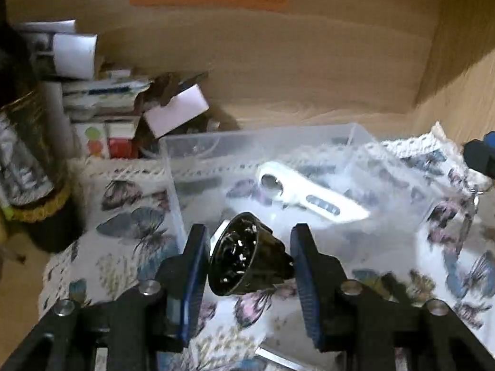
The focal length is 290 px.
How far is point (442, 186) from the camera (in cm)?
39.6
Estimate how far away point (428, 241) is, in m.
0.300
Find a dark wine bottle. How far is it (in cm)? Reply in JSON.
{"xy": [9, 119], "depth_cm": 15.8}
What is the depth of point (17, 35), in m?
0.155
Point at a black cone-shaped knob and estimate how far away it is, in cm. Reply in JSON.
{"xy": [246, 261], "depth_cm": 10.9}
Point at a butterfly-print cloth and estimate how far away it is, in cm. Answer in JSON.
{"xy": [464, 271], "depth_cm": 26.0}
